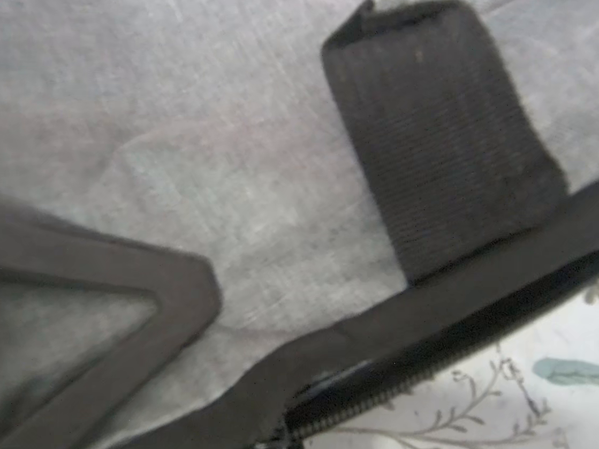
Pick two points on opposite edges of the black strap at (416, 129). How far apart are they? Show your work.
True span ≈ 3.3 cm
Edges: (358, 157), (512, 85)
Apparent span = sqrt((512 - 358)^2 + (157 - 85)^2) = 170 px
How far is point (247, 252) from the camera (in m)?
0.076
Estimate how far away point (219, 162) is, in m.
0.076
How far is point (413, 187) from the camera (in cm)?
7.7
